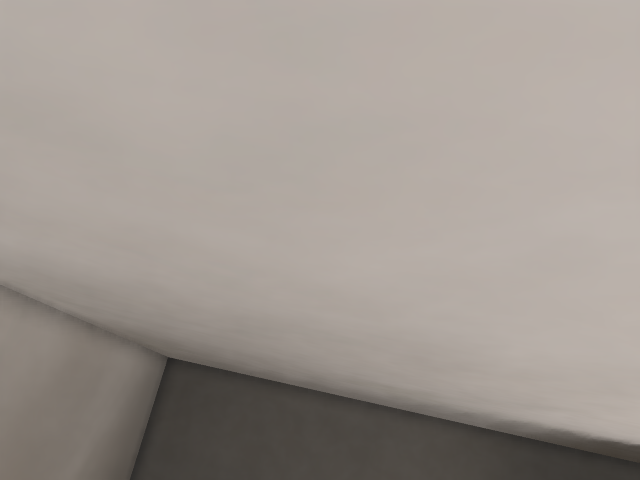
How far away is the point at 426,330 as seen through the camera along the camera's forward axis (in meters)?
0.43

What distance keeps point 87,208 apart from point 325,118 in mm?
208

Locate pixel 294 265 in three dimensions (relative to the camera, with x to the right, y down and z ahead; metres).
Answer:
(-0.017, 0.017, 0.330)

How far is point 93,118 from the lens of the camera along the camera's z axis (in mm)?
199

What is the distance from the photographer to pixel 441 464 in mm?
1477

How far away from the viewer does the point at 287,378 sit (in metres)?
1.34

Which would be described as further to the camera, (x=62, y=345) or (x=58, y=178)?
(x=62, y=345)

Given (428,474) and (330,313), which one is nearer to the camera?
(330,313)

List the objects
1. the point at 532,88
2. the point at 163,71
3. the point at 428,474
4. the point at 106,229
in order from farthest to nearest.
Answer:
the point at 428,474, the point at 106,229, the point at 163,71, the point at 532,88

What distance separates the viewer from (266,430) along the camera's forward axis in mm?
1513

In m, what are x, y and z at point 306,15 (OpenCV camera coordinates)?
(-0.003, -0.055, 0.124)

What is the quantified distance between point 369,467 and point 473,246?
140.7cm

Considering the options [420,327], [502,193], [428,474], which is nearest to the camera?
[502,193]

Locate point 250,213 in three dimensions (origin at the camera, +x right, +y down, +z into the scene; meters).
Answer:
(-0.036, -0.014, 0.259)

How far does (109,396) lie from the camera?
122.4 centimetres

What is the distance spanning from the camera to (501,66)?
0.13m

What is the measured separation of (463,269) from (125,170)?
0.18 metres

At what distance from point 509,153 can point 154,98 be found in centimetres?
12.1

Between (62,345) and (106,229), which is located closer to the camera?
(106,229)

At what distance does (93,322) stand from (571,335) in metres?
0.94

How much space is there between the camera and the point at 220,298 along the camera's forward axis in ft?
1.61

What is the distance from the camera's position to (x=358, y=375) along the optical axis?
883 mm
